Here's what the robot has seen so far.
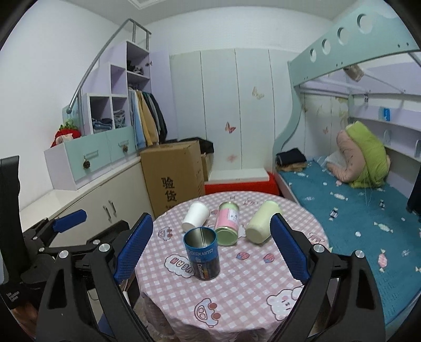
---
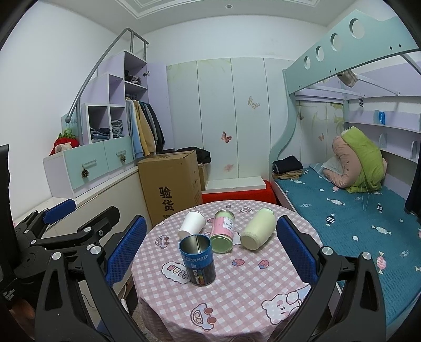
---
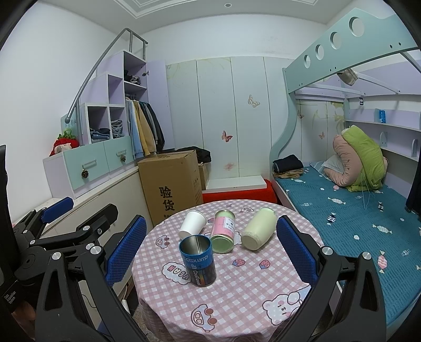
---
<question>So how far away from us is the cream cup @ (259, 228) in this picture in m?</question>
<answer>0.394 m</answer>
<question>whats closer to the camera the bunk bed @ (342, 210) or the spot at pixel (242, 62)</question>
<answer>The bunk bed @ (342, 210)</answer>
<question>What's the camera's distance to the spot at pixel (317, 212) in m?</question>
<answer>0.926 m</answer>
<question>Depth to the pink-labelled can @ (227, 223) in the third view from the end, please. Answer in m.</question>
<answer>0.408 m</answer>
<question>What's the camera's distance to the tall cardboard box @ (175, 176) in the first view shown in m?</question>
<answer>1.268 m</answer>
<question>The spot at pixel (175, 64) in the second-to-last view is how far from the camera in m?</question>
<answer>1.648 m</answer>
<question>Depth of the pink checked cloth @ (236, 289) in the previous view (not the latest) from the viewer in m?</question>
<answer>0.283 m</answer>
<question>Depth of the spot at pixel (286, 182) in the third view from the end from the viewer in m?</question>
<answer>1.397 m</answer>
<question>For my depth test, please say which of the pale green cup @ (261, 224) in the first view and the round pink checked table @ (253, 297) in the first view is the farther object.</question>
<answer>The pale green cup</answer>
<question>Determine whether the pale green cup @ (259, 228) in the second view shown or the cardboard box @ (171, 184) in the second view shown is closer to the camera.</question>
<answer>The pale green cup</answer>
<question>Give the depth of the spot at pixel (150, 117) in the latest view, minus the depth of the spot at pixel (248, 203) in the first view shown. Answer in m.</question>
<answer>0.966 m</answer>
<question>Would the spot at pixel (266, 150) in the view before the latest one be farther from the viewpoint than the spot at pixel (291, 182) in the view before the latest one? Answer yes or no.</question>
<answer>Yes</answer>
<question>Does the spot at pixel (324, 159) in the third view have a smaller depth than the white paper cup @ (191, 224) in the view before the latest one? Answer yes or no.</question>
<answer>No</answer>
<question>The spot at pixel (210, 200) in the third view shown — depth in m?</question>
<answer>1.637 m</answer>
